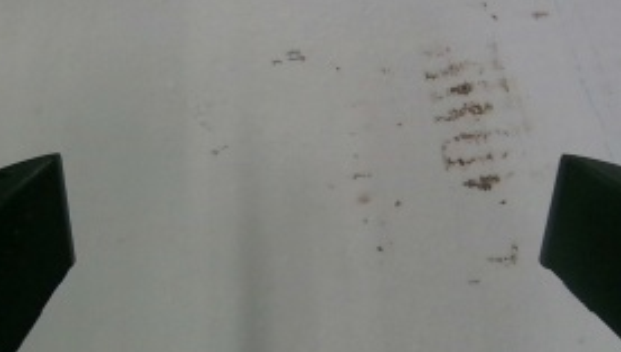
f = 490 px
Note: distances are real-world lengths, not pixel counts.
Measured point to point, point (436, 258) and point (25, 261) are seven inches apart.
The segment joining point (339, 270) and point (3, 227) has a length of six inches.
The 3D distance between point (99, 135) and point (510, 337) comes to eight inches.
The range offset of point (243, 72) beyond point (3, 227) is six inches.
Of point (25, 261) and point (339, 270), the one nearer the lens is point (25, 261).
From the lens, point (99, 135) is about eight inches away.
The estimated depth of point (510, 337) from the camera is eight inches.
